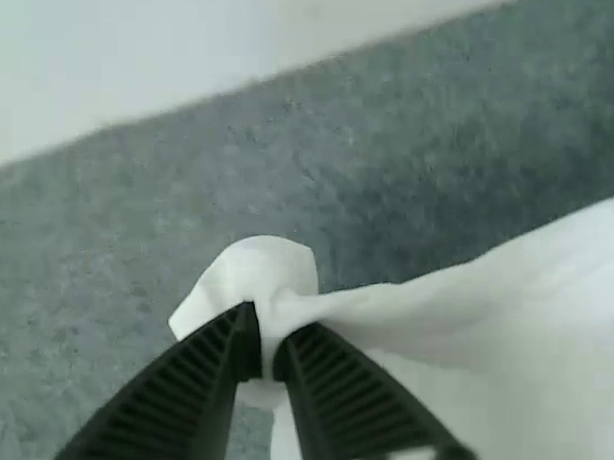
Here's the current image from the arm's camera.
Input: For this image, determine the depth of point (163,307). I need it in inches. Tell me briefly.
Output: The estimated depth of point (163,307) from the camera is 11.3 inches.
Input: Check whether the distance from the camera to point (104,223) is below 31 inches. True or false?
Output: True.
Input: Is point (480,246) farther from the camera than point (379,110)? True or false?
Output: False.
